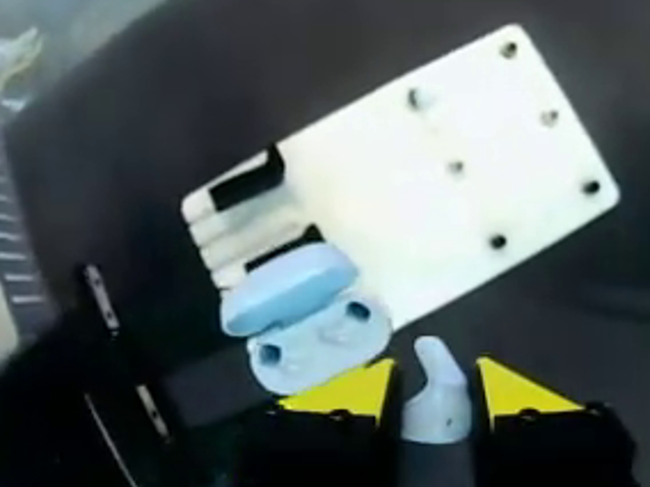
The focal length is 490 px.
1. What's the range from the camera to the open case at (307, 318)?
161 mm
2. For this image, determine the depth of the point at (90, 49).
1269 mm
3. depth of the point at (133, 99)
394 mm
